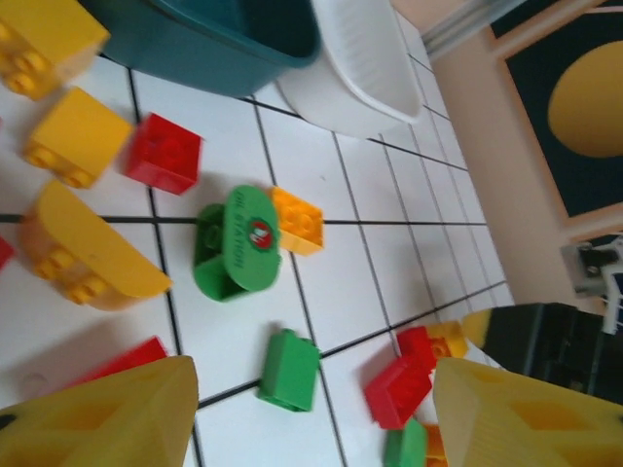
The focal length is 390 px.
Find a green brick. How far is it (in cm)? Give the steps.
Position in the image: (289, 370)
Edge pixels: (264, 364), (317, 375)
Size in pixels = sqrt((317 - 264)^2 + (375 - 364)^2) = 54 px
Physical size ≈ 3.4 cm
Depth = focal length * physical size / size in pixels = 390 * 3.4 / 54 = 24.6 cm
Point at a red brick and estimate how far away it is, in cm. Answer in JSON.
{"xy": [402, 388], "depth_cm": 29.0}
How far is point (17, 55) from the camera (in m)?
0.16
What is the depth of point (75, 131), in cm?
17.8
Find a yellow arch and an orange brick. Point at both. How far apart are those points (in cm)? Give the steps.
Yellow arch: pixel (88, 249), depth ≈ 15.0 cm
Orange brick: pixel (298, 220), depth ≈ 26.5 cm
Gap in the image plane ≈ 8.1 cm
Depth gap = 26.5 - 15.0 = 11.5 cm
Straight-line distance = sqrt(gap in the image plane^2 + depth gap^2) = sqrt(8.1^2 + 11.5^2) = 14.1 cm
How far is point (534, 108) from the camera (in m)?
0.66
